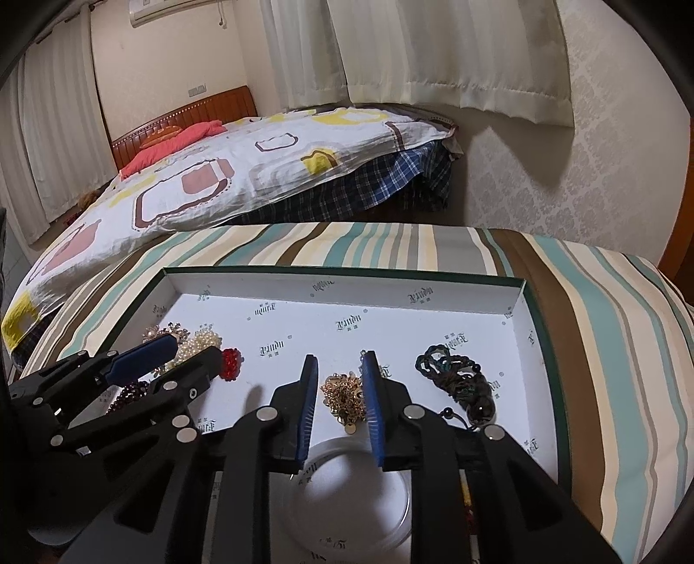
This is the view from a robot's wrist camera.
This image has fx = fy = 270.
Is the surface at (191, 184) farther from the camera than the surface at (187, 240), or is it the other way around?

surface at (191, 184)

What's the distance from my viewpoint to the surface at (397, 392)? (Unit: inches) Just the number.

3.5

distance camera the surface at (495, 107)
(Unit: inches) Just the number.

18.1

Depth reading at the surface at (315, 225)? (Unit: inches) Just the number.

14.1

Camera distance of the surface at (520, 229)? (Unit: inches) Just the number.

25.9

